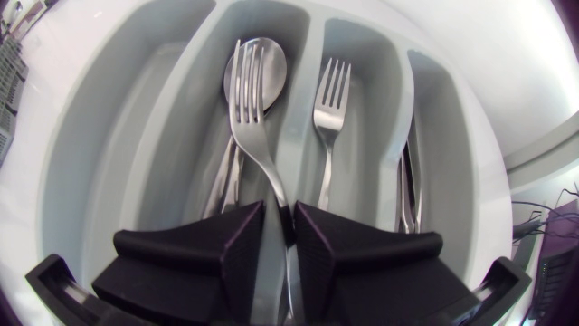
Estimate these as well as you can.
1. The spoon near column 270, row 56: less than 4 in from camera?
no
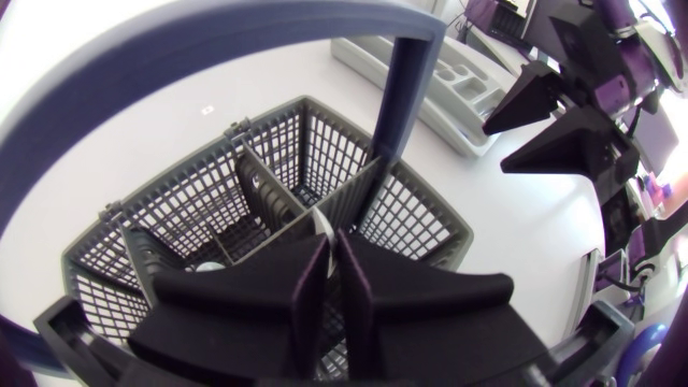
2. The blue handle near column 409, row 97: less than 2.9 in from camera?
no
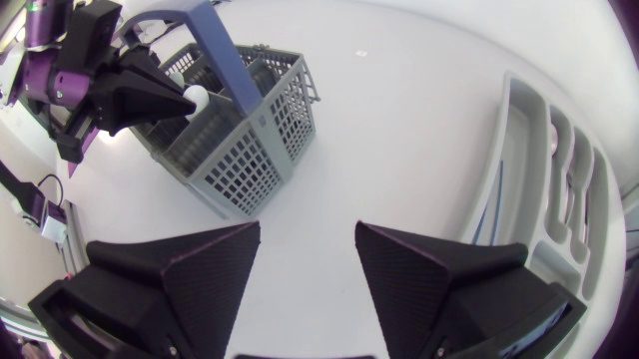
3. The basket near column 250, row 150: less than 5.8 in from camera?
no
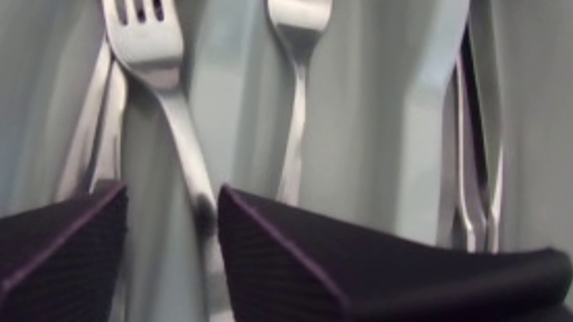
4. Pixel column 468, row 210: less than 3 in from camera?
no
